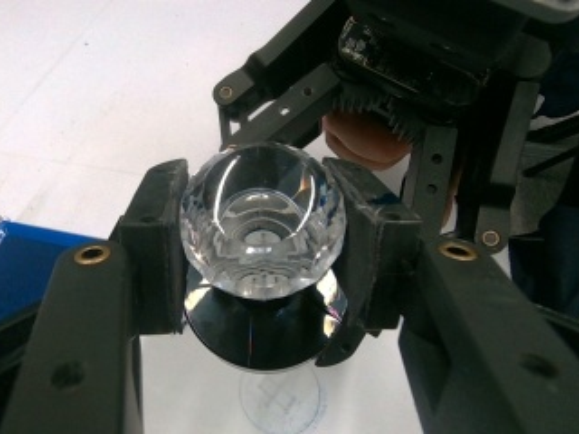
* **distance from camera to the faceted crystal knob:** 9 centimeters.
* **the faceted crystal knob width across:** 4 centimeters.
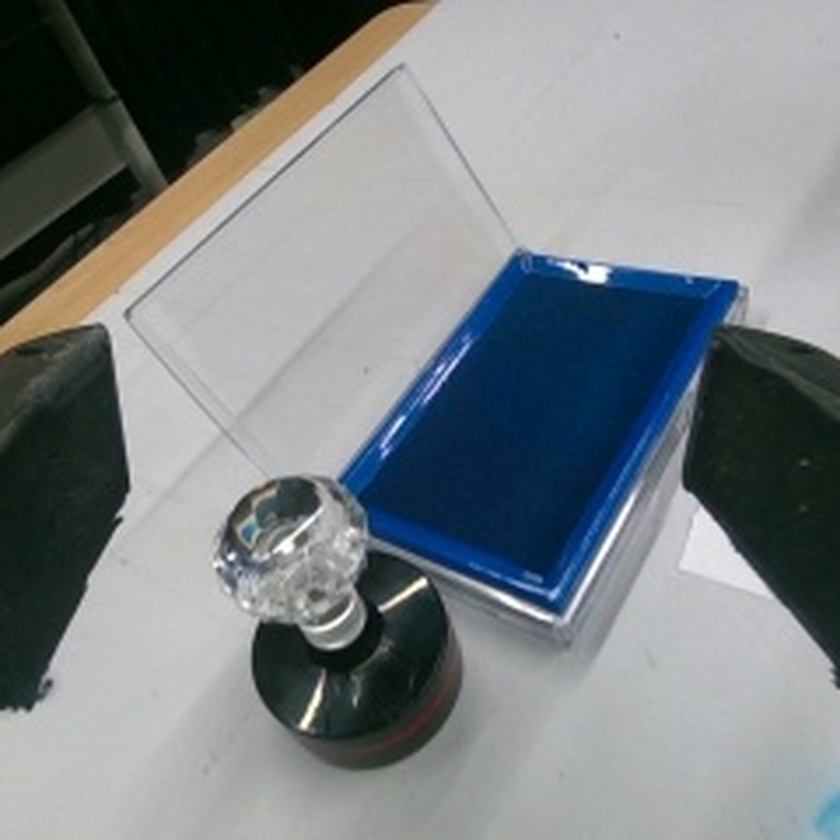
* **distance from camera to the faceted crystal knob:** 16 centimeters.
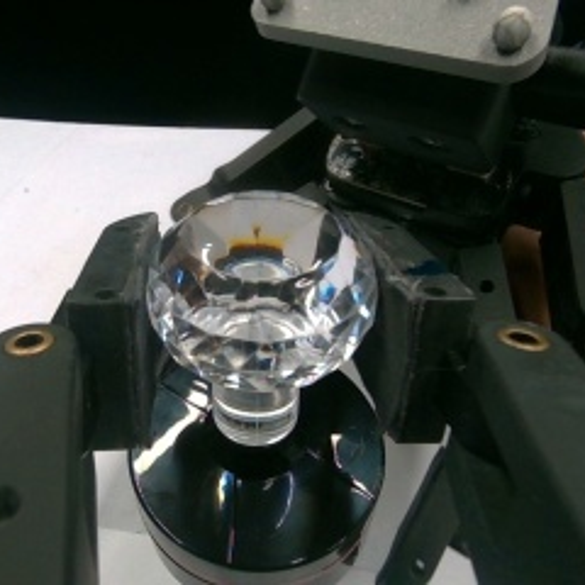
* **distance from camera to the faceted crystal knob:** 8 centimeters.
